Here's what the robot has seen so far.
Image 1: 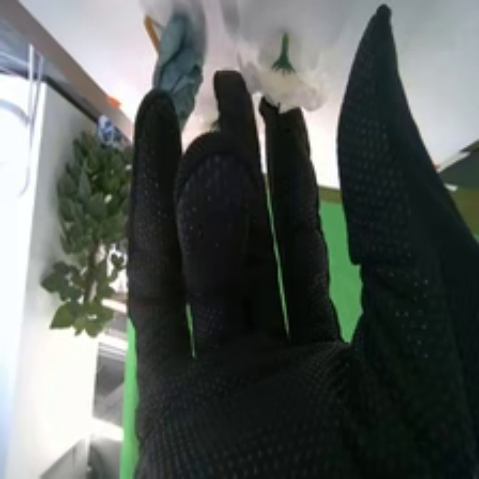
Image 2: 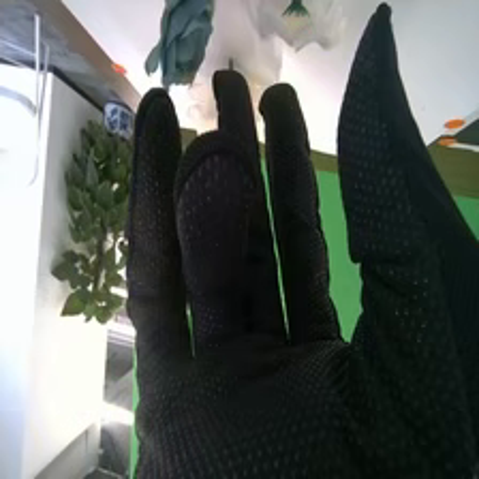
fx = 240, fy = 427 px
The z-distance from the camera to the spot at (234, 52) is seven inches.
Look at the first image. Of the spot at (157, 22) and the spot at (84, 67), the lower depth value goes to the spot at (157, 22).
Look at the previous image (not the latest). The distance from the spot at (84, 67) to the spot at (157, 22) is three inches.
